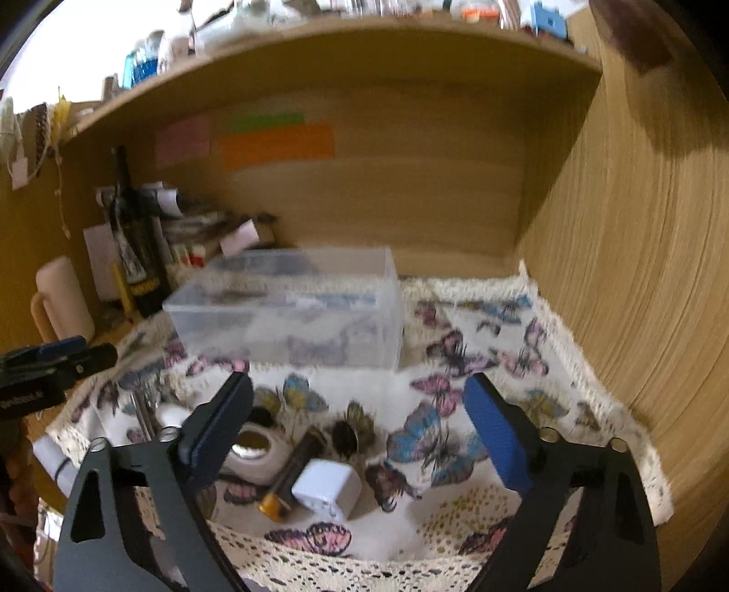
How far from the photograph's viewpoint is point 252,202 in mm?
460

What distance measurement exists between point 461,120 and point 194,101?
443mm

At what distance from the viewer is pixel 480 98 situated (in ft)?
1.06

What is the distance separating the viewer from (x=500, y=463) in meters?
0.07

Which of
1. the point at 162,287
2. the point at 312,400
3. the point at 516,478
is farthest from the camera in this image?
the point at 162,287

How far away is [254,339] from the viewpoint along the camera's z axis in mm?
271

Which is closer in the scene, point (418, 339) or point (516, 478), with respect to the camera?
point (516, 478)

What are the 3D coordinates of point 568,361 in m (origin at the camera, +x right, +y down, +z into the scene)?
(0.241, 0.067, 0.249)

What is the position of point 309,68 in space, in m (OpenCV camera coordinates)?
(-0.064, -0.316, 0.278)

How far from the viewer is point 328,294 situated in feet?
1.38

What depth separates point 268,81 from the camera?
1.005 feet

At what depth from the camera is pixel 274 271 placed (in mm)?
411

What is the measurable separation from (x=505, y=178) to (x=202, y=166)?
54.0 cm

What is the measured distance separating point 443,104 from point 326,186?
0.774ft

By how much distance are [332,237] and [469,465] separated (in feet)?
1.33

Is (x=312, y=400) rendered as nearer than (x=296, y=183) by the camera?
Yes

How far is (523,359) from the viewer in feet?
0.92

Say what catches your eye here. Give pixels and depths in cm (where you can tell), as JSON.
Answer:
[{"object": "white charger cube", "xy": [328, 494], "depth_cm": 14.0}, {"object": "small white round dish", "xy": [255, 451], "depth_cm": 16.6}, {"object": "amber cap", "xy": [273, 507], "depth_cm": 13.8}, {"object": "butterfly cloth", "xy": [460, 346], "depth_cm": 30.7}, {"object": "clear plastic box", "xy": [292, 310]}]
